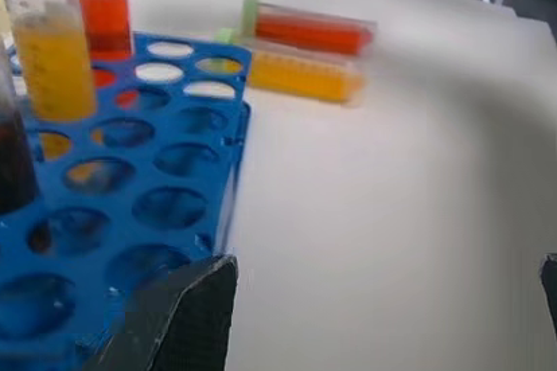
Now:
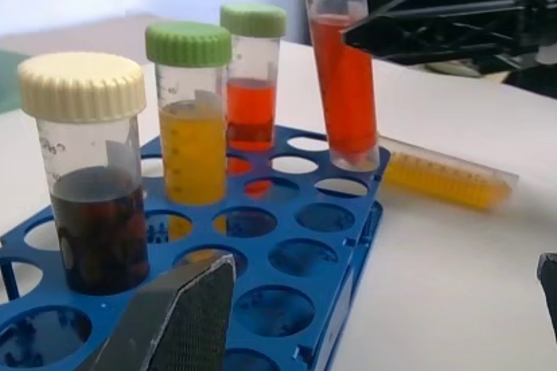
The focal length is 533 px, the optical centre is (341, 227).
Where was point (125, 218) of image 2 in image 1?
[10, 142]
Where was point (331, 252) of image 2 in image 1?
[211, 152]
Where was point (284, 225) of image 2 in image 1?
[162, 132]
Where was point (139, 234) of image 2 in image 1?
[25, 156]
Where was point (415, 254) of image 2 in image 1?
[285, 148]
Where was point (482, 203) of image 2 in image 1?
[341, 95]
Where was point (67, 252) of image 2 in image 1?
out of view
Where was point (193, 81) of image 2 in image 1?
out of view
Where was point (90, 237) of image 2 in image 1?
out of view
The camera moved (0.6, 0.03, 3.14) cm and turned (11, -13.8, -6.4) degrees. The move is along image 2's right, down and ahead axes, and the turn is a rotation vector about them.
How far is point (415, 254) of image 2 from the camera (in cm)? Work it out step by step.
Match in image 1: (285, 148)
Lens distortion: small
Corrected for the turn = (285, 148) rotated by (-11, 13.8, 6.4) degrees = (417, 253)
Shift in x = 417 − 415 = 2 px, too small to triangulate
Estimated depth ≈ 30.9 cm
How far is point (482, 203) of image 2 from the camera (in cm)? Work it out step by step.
Match in image 1: (341, 95)
Lens distortion: small
Corrected for the turn = (341, 95) rotated by (-11, 13.8, 6.4) degrees = (479, 206)
Shift in x = 479 − 482 = -3 px, too small to triangulate
Estimated depth ≈ 36.7 cm
